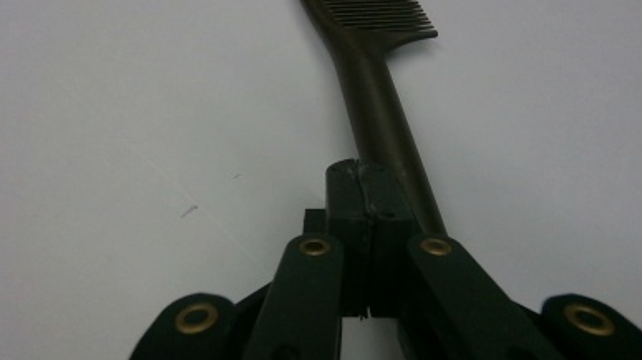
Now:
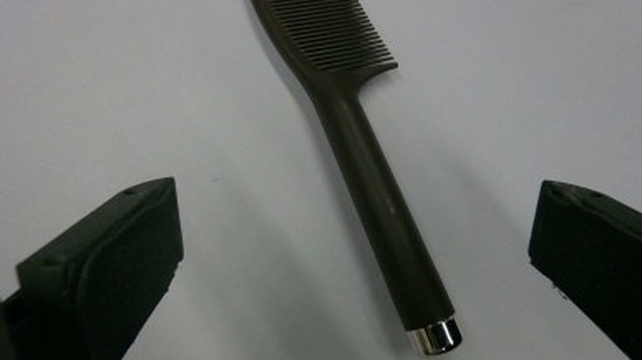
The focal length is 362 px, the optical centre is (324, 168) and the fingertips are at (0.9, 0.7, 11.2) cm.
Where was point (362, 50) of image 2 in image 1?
[398, 16]
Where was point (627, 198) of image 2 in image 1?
out of view
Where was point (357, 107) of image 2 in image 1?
[380, 65]
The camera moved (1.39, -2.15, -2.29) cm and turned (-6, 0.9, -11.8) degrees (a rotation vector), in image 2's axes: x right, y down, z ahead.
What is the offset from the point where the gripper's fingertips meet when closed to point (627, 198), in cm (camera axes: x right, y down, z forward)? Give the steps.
In image 1: out of view, so can't triangulate
Estimated depth ≈ 16.7 cm
Right of the camera ≈ 14.2 cm
Down from the camera ≈ 1.4 cm
From the fingertips = (right, down, depth) − fingertips = (14.2, 1.4, 16.7) − (0.9, 0.7, 11.2) = (13.3, 0.7, 5.5) cm
Between the fingers? no
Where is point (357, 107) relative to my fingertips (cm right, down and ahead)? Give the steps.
In image 1: (380, 65)
Lens distortion: small
With the camera's turn undone = (380, 65) rotated by (6, -0.9, 11.8) degrees = (401, 37)
Shift in y = 37 − 107 = -70 px
Pixels from centre = 37 − 168 = -131 px
Depth = (focal length × move down − pixels from centre × move ahead) / shift = (362 × (-2.15) − (-131) × (-2.29)) / (-70) = (-778.3 − 299.99) / (-70) = -1078.29 / (-70) = 15.4 cm
Right of the camera = (x − centre x) × depth / focal length = (357 − 324) × 15.4 / 362 = 1.4 cm
Down from the camera = (y − centre y) × depth / focal length = (107 − 168) × 15.4 / 362 = -2.6 cm
From the fingertips = (right, down, depth) − fingertips = (1.4, -2.6, 15.4) − (0.9, 0.7, 11.2) = (0.5, -3.3, 4.2) cm
Between the fingers? no
